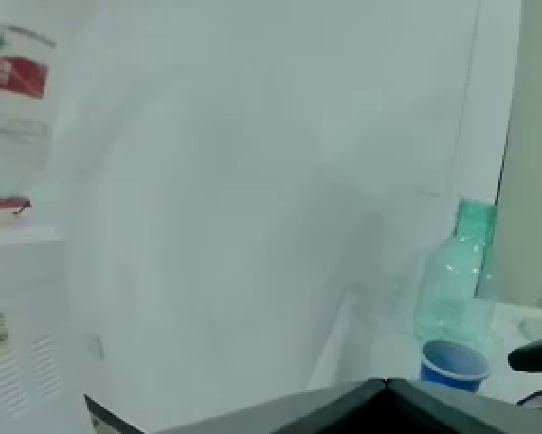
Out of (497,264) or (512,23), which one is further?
(497,264)

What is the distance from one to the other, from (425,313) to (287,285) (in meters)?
0.320

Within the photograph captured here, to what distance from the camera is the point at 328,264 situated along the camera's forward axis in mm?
580

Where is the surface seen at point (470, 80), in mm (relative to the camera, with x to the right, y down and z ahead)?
(364, -284, 439)

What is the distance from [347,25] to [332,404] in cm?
68.1

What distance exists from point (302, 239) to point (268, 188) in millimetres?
133

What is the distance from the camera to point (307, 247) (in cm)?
59.9

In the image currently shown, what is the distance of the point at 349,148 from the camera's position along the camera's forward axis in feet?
1.814

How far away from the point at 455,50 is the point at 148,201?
2.659 ft

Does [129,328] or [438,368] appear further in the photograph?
[129,328]

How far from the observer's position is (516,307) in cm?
40.5

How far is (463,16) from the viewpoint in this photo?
0.438 metres

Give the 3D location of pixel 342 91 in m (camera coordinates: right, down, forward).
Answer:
(0.131, -0.260, 0.558)

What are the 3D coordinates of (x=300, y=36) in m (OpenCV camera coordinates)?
(0.041, -0.400, 0.599)

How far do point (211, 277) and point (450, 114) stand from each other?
2.107 ft

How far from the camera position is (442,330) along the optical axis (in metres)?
0.345

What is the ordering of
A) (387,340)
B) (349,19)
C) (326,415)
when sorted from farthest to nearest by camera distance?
(349,19), (387,340), (326,415)

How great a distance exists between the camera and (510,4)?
0.387 metres

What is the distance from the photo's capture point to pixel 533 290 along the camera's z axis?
48.0 centimetres

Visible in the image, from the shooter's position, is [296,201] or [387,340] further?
[296,201]

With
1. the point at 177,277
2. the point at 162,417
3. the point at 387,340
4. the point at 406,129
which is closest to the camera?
the point at 387,340

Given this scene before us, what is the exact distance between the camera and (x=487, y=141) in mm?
428

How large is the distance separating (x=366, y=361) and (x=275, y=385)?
411mm
